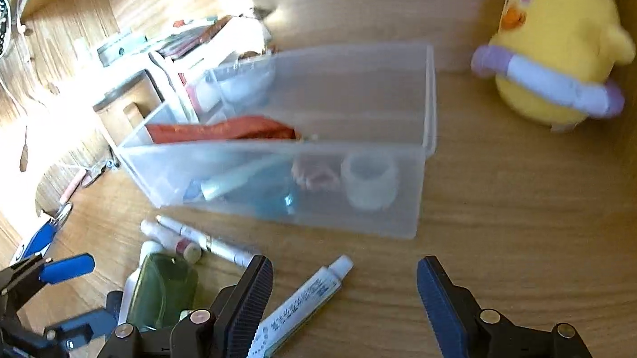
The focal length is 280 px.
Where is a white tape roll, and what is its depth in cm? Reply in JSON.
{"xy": [369, 175], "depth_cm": 13.6}
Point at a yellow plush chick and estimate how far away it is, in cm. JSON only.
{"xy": [546, 13], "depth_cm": 14.0}
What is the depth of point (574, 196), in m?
0.162
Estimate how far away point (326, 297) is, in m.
0.146
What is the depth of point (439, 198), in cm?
19.0
